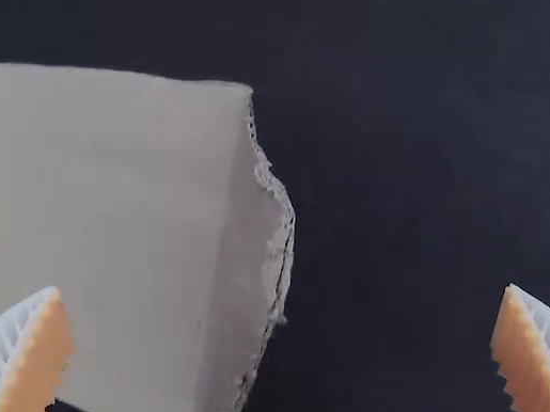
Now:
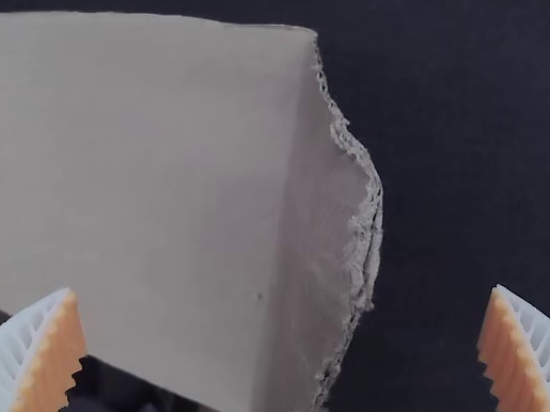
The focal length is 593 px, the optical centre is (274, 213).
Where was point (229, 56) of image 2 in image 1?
[173, 109]
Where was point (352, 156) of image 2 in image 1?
[271, 192]
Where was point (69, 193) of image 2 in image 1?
[26, 235]
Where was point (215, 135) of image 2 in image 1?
[159, 182]
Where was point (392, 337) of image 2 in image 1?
[330, 383]
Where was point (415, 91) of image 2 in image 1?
[354, 149]
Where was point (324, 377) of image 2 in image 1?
[242, 382]
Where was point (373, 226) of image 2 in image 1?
[285, 250]
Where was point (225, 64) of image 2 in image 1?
[170, 117]
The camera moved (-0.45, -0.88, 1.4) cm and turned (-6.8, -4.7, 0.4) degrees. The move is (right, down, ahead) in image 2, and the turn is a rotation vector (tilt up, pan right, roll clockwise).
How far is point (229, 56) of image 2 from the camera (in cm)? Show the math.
Same point in image 1: (173, 109)
Lens distortion: too large to triangulate
Depth by eye ≈ 16.9 cm
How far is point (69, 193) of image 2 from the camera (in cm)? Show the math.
Same point in image 1: (26, 235)
Lens distortion: too large to triangulate
Depth by eye ≈ 20.0 cm
